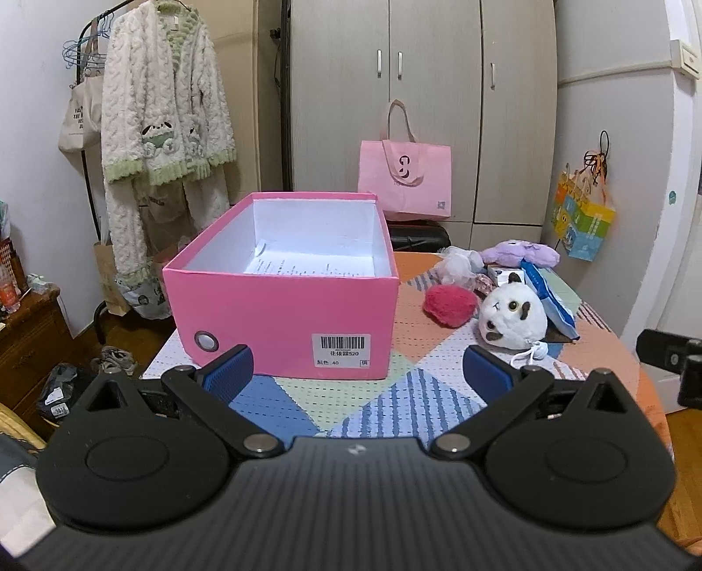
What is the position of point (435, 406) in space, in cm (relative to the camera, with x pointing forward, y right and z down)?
(26.7, 7.1, 11.9)

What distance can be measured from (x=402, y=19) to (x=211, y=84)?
0.73 m

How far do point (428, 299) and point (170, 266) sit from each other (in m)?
0.29

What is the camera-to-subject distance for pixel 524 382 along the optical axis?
8.2 centimetres

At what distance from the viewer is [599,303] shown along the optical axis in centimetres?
84.1

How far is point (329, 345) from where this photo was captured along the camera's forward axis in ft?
0.91

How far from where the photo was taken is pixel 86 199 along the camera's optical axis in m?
1.10

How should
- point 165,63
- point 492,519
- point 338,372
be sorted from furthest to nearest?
point 165,63, point 338,372, point 492,519

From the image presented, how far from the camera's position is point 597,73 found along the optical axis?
0.74 meters

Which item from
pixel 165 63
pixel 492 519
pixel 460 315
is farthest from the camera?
pixel 165 63

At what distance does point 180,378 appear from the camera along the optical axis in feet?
0.28

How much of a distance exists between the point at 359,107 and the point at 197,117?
586 millimetres

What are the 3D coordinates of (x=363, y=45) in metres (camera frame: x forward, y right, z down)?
(0.959, 0.030, -0.795)

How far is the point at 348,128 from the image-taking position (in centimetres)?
109.2

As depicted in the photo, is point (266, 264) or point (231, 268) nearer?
point (231, 268)

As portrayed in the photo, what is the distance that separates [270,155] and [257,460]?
1.41 meters

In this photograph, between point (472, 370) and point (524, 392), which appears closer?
point (524, 392)

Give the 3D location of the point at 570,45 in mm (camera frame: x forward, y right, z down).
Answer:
(853, 864, -902)

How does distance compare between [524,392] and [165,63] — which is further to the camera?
[165,63]

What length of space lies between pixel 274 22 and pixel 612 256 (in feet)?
5.25

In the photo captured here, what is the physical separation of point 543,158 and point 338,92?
33.42 inches

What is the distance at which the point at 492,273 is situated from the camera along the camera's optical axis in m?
0.44

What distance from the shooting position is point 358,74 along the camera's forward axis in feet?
3.30
